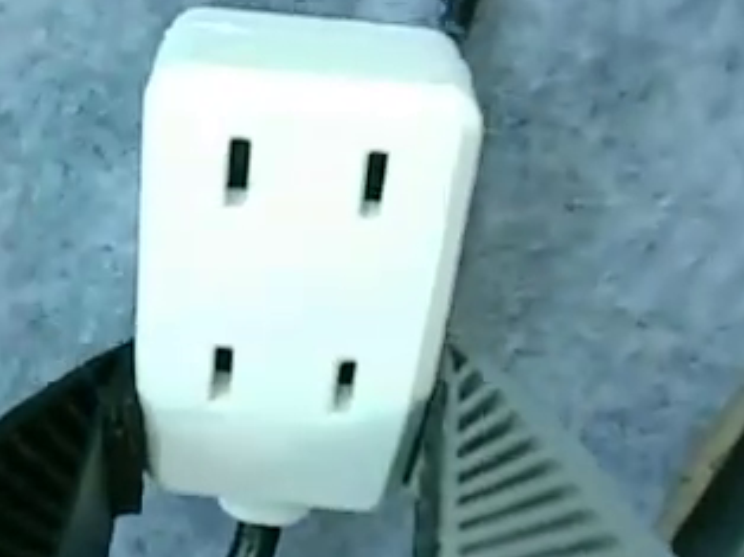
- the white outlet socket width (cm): 3.1
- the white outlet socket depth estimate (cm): 10.2
